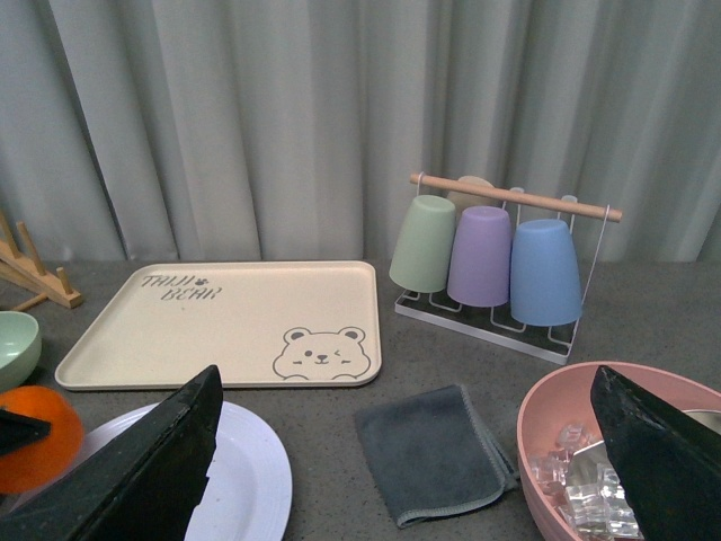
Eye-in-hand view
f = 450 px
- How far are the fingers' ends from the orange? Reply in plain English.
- approx 385 mm
